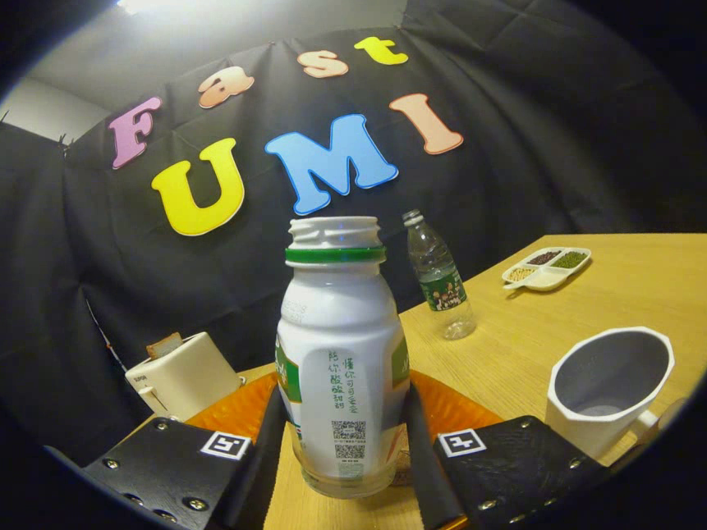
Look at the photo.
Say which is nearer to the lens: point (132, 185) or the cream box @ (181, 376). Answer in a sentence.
Between point (132, 185) and the cream box @ (181, 376), the one that comes first in depth is the cream box @ (181, 376).
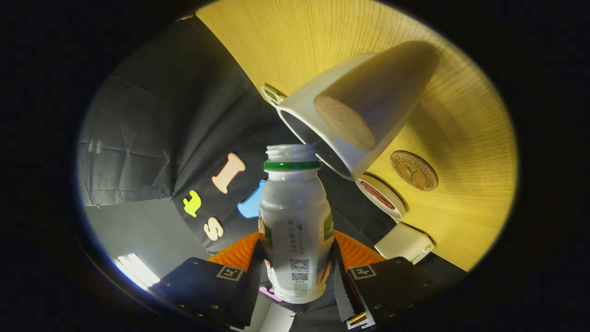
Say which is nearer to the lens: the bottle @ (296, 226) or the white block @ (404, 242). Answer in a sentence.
Between the bottle @ (296, 226) and the white block @ (404, 242), the one that comes first in depth is the bottle.
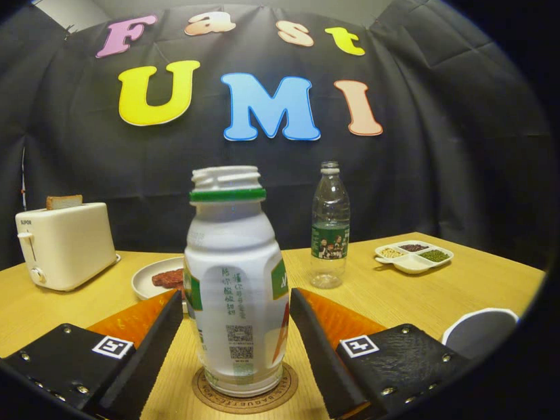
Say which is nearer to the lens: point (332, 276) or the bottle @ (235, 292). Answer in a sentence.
Between point (332, 276) and the bottle @ (235, 292), the one that comes first in depth is the bottle @ (235, 292).
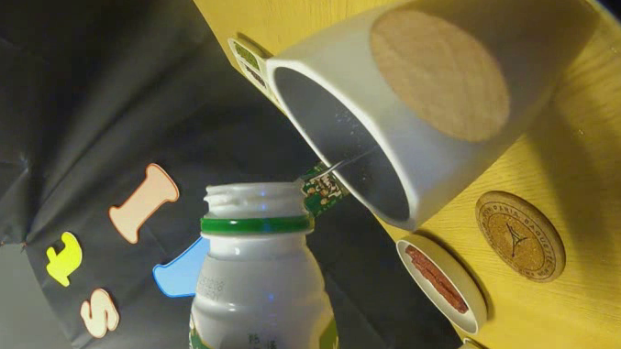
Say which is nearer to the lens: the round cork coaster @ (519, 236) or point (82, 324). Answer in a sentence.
Between the round cork coaster @ (519, 236) and point (82, 324), the one that comes first in depth is the round cork coaster @ (519, 236).
